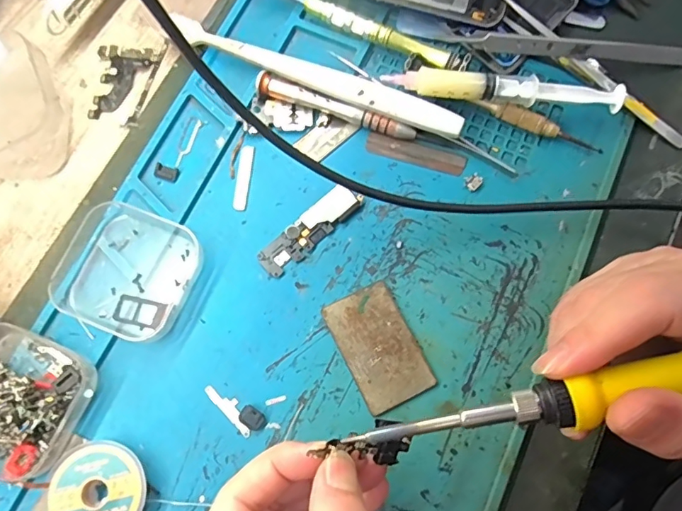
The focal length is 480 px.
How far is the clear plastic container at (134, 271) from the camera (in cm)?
25.0
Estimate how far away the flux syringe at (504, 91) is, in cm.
26.8
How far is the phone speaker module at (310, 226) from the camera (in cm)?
26.2
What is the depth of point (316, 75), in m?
0.27
